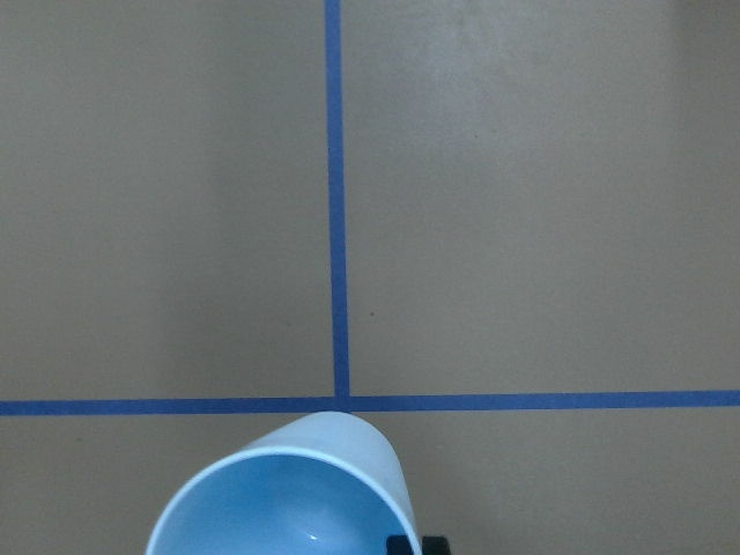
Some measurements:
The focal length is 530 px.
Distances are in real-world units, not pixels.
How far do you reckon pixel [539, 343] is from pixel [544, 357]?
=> That's roughly 10 mm.
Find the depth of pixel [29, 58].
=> About 374 mm from the camera.
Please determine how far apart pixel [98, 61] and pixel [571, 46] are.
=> Around 324 mm.
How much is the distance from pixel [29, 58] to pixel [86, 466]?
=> About 289 mm, straight-line.
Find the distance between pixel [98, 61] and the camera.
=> The depth is 371 mm.
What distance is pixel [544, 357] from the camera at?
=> Depth: 353 mm.
